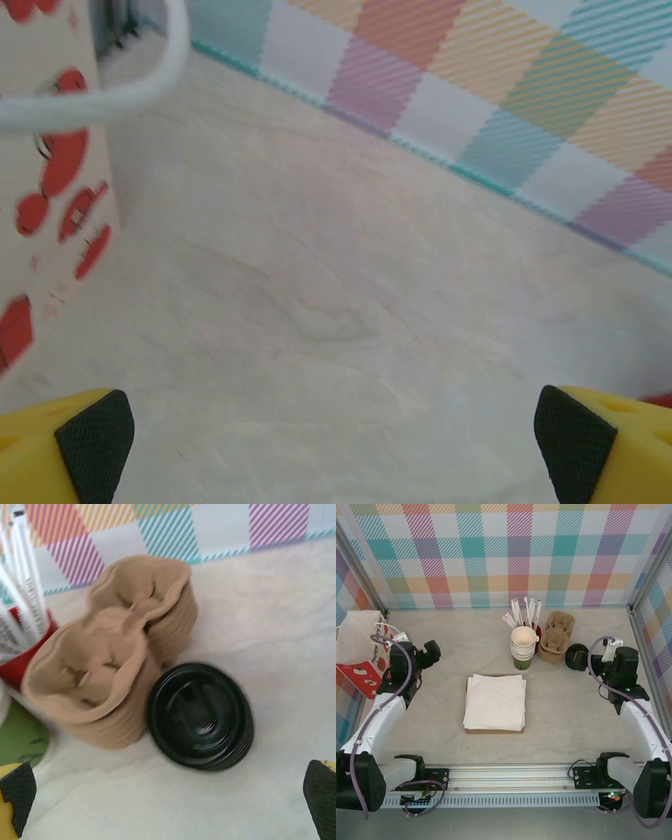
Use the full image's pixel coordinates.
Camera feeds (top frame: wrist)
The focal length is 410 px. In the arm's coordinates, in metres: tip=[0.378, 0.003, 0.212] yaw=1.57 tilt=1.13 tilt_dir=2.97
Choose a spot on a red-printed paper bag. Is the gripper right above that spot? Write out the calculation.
Red-printed paper bag: pixel (48, 210)
Going straight down, the gripper lands at: (221, 501)
Offset right in the picture: about -0.112 m
Offset up in the picture: about 0.107 m
Picture right, in the arm's axes = (cos(yaw), sin(yaw)) = (cos(1.57), sin(1.57)) = (0.001, 1.000)
Picture up, in the arm's axes = (-sin(yaw), cos(yaw)) = (-1.000, 0.001)
Move = offset right * picture right + offset up * picture up = -0.112 * (0.001, 1.000) + 0.107 * (-1.000, 0.001) = (-0.107, -0.112) m
Goal = tip + move = (0.378, 0.003) + (-0.107, -0.112) = (0.271, -0.109) m
Length of the move = sqrt((-0.107)^2 + (-0.112)^2) = 0.155 m
Lined up (within 0.02 m)? 0.155 >= 0.02, so no
